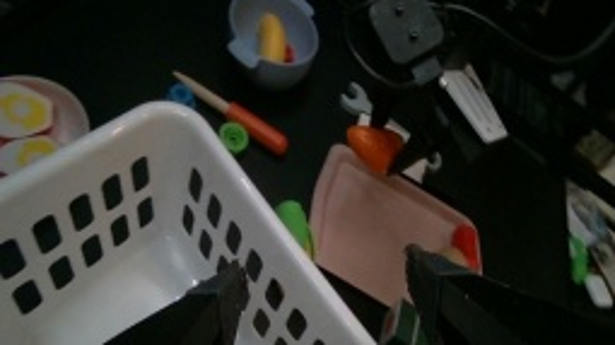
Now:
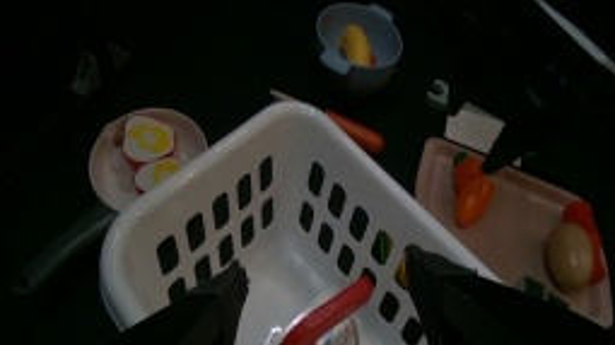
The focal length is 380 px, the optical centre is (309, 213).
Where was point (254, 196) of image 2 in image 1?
[126, 196]
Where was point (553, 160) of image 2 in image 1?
[453, 180]
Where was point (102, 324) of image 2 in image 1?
out of view
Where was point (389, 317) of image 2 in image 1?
[262, 332]
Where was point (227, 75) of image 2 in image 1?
[128, 47]
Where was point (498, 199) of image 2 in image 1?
[394, 214]
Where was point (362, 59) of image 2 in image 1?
[276, 52]
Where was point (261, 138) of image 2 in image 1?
[130, 139]
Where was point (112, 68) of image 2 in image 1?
out of view
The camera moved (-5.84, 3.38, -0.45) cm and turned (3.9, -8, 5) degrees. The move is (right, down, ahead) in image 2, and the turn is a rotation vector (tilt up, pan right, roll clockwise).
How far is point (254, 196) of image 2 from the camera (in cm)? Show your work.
Match in image 1: (126, 196)
Lens distortion: small
Without the rotation = (126, 196) rotated by (-3.9, 8, -5) degrees = (188, 235)
Disparity in x = 188 - 254 = -66 px
Pixels from centre = 188 - 309 = -121 px
Depth = (focal length · move right - pixels from centre · move ahead) / disparity = (380 · (-5.84) - (-121) · (-0.45)) / (-66) = (-2219.2 - 54.45) / (-66) = -2273.65 / (-66) = 34.4 cm
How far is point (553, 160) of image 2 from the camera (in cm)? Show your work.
Match in image 1: (453, 180)
Lens distortion: small, but non-square pixels can throw off triangulation
Estimated depth ≈ 52.7 cm
